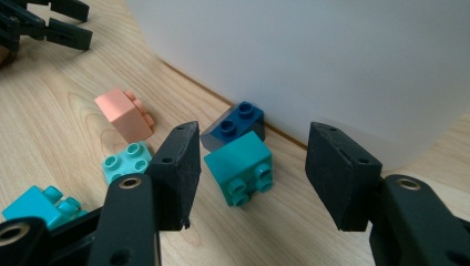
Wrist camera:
[request] To pass between the orange block seen at column 121, row 108 and the teal block seen at column 238, row 163 without going around either, which side of the orange block seen at column 121, row 108 should the fingers skim past, right or left?
[reply] Right.
[request] Using the usual image convention with the origin at the top-left corner, which has a greater row index: the teal block seen at column 238, row 163 or the teal brick seen at column 40, row 203?
[reply] The teal brick.
[request] When a scanner sweeps this picture from top to bottom, does it reach the orange block seen at column 121, row 108 later than the teal block seen at column 238, row 163?
[reply] No.
[request] Panning which way, right or left, would be a mistake if you want the orange block seen at column 121, row 108 centred in the shot?
[reply] Right.
[request] To shift the view from the teal block seen at column 238, row 163 toward the teal brick seen at column 40, row 203, should the camera pan right or left?
[reply] Left.
